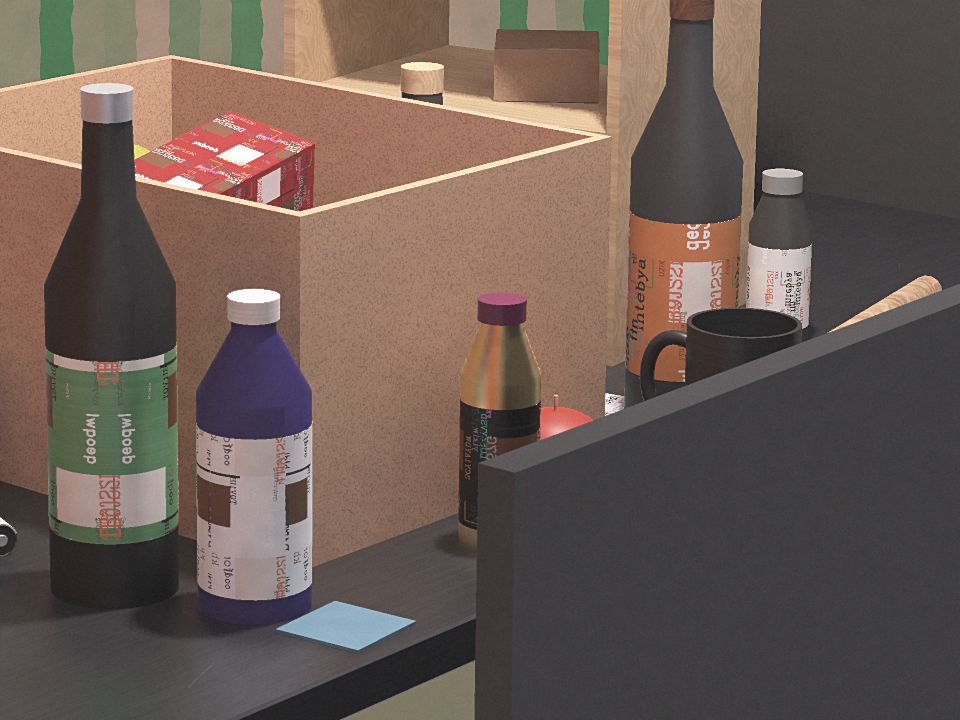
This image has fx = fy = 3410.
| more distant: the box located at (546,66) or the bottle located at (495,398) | the box |
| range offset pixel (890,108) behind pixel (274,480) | 102 cm |
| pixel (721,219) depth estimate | 229 cm |
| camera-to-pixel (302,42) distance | 258 cm |
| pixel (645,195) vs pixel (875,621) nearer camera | pixel (875,621) |
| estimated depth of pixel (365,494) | 209 cm |
